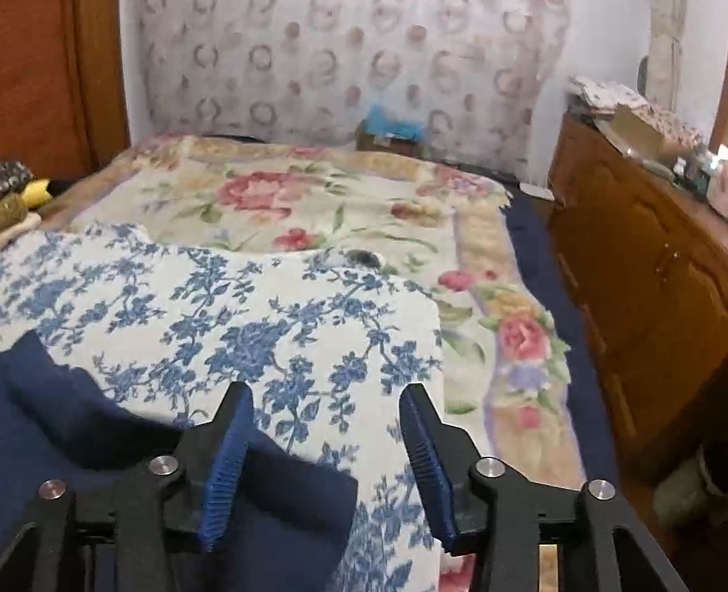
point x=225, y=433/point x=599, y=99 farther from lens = point x=599, y=99
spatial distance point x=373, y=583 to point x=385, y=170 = 1.2 m
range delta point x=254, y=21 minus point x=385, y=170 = 0.3 m
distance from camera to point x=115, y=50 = 1.5 m
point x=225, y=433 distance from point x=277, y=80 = 2.1 m
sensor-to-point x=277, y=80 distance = 1.8 m
